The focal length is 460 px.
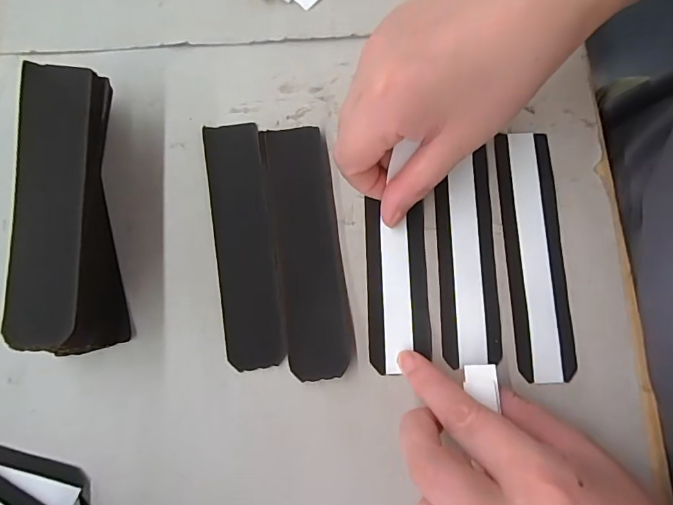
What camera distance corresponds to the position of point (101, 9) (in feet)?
0.949

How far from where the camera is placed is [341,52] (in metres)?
0.282

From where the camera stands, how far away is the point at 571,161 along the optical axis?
266 millimetres

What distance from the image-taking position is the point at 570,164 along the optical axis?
266 millimetres

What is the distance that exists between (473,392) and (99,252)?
20.0 cm

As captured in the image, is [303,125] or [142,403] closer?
[142,403]

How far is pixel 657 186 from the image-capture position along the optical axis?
21.2 centimetres

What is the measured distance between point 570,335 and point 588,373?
0.071 ft

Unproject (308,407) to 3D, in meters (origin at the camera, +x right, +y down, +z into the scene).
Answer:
(-0.015, 0.082, 0.241)

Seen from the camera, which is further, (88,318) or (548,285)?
(548,285)

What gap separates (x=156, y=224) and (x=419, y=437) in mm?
180

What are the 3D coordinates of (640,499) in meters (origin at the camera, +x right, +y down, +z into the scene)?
(0.131, 0.106, 0.197)

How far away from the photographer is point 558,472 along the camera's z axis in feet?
0.605

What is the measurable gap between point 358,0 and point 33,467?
0.321m

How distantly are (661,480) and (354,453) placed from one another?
15.4 cm

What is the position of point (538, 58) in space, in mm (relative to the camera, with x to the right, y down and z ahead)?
(83, -79, 187)

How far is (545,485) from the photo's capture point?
18.0 cm

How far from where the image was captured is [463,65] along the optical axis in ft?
0.614

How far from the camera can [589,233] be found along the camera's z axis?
259 millimetres

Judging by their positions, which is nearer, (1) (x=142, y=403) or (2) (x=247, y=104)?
(1) (x=142, y=403)

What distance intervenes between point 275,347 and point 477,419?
0.352 ft
